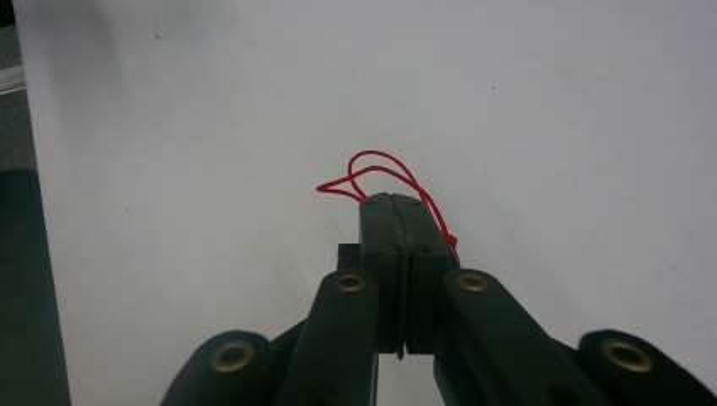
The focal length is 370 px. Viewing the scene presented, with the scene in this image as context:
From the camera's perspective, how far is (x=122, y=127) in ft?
0.698

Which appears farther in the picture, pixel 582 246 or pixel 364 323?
pixel 582 246

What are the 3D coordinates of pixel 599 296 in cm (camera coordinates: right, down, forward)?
(11.3, 4.4, 17.1)

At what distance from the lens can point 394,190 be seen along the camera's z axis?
7.73 inches

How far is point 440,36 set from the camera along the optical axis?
25.2 cm

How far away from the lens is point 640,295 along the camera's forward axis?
172mm

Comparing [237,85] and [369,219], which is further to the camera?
[237,85]

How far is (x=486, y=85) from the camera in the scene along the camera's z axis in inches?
9.12

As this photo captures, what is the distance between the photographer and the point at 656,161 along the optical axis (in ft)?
0.678

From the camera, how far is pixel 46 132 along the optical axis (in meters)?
0.211

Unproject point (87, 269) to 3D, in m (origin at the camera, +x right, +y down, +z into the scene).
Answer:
(-0.129, 0.032, 0.174)

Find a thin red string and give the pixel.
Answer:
(376, 170)

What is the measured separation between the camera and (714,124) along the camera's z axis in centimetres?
22.0

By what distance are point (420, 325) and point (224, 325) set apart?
0.114 m

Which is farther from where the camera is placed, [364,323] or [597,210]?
[597,210]

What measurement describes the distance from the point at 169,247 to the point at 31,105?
0.138 metres

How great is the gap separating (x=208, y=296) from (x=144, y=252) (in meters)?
0.041

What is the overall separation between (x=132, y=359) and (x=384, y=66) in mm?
209
